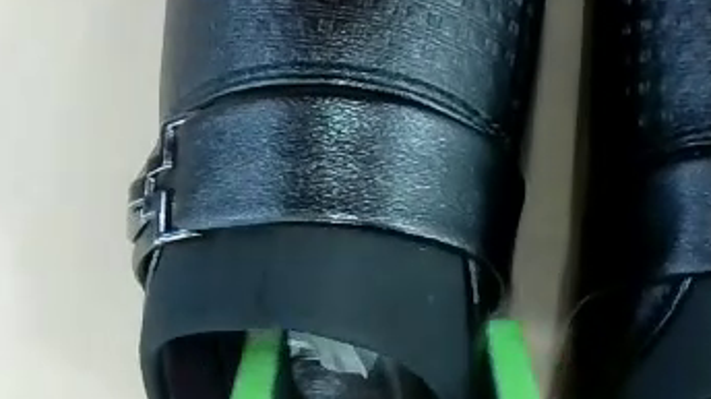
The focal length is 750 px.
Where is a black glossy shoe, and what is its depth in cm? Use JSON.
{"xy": [329, 185], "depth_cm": 11.5}
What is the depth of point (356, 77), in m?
0.12
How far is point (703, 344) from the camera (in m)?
0.11
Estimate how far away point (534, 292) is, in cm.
21.4
